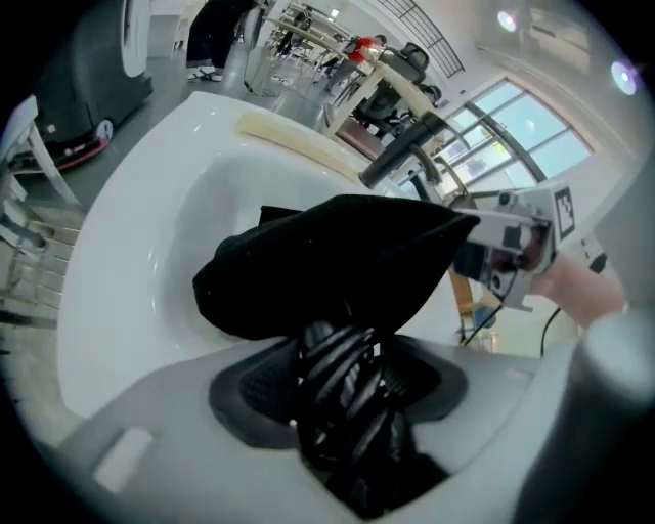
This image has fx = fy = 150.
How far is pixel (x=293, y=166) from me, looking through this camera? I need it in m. 0.203m
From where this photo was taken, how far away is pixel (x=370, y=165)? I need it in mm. 272mm
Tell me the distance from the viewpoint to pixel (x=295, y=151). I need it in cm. 20.5cm
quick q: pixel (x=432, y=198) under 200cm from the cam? yes
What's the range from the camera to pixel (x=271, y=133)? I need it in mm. 182mm
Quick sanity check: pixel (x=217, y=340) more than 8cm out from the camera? yes
